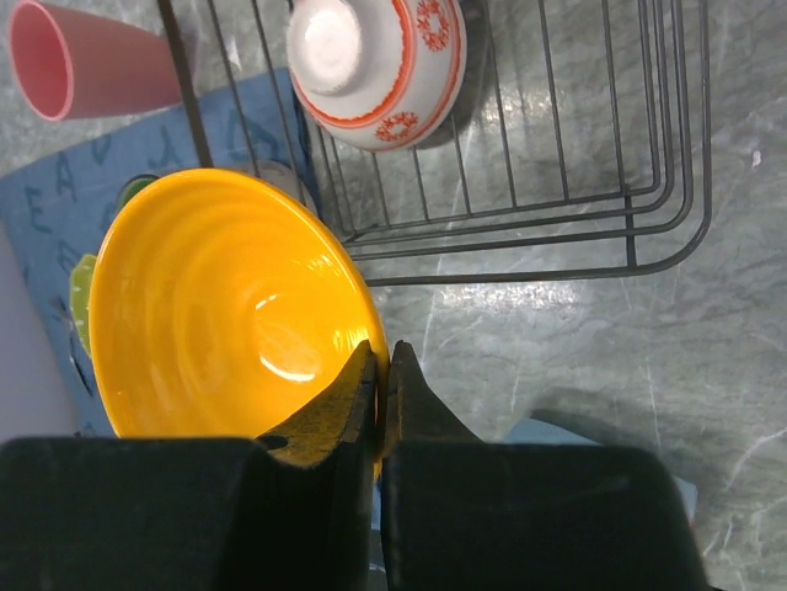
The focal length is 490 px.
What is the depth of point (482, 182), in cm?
31.8
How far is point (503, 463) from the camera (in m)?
0.033
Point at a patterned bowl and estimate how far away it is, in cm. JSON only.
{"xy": [375, 67], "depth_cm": 25.0}
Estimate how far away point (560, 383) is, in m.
0.334
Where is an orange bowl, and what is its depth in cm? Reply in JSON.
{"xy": [230, 307], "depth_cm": 19.5}
